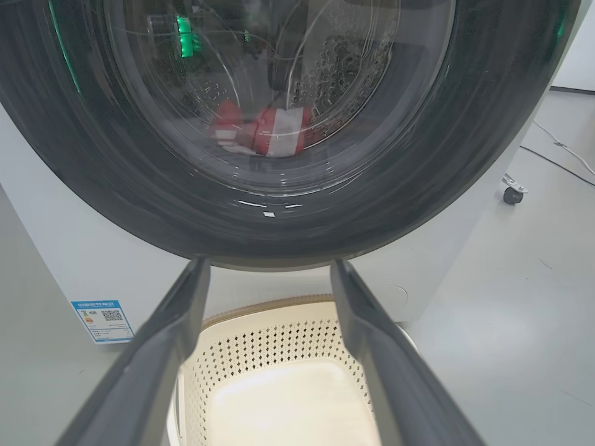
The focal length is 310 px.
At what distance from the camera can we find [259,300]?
1.468 ft

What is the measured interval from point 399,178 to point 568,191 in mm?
1159

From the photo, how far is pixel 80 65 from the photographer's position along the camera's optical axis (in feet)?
0.72

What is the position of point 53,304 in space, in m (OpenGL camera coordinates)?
(-0.461, -0.156, -0.531)

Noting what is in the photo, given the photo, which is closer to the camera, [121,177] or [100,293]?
[121,177]

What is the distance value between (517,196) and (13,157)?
1.19 meters

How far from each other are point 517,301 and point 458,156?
0.54 metres

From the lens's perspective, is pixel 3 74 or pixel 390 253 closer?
pixel 3 74

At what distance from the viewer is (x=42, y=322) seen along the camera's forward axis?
50.3cm

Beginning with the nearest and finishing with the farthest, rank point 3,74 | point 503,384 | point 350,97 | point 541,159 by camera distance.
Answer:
point 3,74 → point 350,97 → point 503,384 → point 541,159

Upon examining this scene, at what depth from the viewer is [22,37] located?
0.603 feet

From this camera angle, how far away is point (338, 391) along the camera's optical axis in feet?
1.55

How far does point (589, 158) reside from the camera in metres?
1.38

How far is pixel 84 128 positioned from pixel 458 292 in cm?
71.8

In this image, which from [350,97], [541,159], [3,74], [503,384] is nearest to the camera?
[3,74]

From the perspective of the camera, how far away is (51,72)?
20.9 centimetres

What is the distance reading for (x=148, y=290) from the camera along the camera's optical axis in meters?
0.40

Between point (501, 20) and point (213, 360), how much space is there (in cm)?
48.7

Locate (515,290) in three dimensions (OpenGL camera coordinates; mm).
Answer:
(484, -151, -698)

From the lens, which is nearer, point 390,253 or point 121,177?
point 121,177

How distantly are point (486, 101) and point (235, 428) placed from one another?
1.613 feet

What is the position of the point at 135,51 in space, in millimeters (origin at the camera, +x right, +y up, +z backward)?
(-140, 150, -245)

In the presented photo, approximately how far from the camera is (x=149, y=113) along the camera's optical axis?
0.886ft
